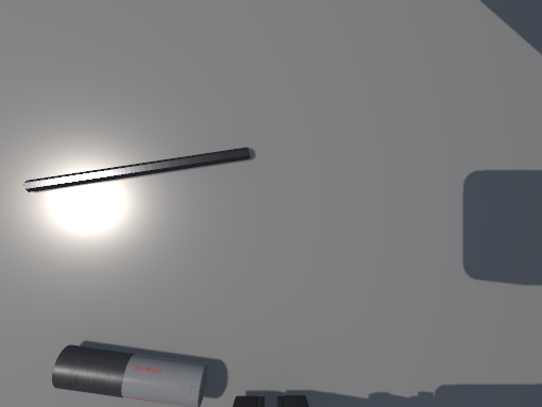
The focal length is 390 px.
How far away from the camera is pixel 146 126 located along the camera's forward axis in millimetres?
145

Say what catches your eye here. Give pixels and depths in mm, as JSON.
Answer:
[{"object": "battery", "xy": [131, 375], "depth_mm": 130}]

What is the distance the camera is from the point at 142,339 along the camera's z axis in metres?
0.144

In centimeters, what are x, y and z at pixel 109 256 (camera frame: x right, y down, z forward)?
(-6.0, 2.0, 14.5)

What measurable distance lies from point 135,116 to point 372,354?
0.407 feet

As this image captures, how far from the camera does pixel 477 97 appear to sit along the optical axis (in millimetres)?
143

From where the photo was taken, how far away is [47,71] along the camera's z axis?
0.146m

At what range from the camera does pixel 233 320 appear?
0.470ft

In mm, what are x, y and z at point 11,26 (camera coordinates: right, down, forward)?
(-98, -67, 147)

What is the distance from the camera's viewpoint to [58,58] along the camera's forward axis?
0.480 ft

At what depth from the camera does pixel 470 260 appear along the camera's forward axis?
0.466ft

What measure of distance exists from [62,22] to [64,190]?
0.208 ft

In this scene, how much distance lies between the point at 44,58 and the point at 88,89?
2.1 centimetres

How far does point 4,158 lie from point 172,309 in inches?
3.33

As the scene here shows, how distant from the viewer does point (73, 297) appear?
0.145m
